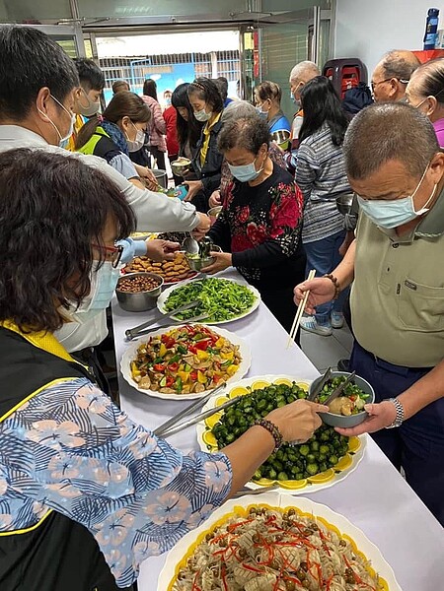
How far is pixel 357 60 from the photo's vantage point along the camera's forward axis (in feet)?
16.6

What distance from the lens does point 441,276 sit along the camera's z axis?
137 centimetres

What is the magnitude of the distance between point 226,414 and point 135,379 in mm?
417

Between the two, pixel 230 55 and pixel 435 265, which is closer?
pixel 435 265

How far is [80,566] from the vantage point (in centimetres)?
86

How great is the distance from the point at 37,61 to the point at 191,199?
2.41 metres

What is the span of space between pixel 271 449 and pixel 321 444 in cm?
24

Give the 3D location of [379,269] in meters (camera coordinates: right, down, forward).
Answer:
(0.52, -0.09, 1.52)

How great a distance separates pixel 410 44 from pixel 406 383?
399cm

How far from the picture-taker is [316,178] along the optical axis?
341 cm

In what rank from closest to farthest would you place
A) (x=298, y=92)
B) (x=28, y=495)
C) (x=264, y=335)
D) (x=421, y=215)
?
1. (x=28, y=495)
2. (x=421, y=215)
3. (x=264, y=335)
4. (x=298, y=92)

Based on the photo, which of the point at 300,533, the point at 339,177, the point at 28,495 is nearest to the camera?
the point at 28,495

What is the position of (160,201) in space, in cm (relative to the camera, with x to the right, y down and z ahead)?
(-28, -44, 212)

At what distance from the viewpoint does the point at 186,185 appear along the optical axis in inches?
152

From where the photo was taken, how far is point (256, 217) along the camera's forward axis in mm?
2311

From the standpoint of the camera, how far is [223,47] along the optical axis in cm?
770

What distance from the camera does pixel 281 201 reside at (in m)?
2.23

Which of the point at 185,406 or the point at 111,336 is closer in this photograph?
the point at 185,406

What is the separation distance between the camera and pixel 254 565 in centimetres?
101

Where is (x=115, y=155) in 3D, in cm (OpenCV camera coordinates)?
(-65, -87, 284)

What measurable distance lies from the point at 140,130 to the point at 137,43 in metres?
4.74

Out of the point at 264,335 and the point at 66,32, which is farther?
the point at 66,32

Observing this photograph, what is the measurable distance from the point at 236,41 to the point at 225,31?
30 cm
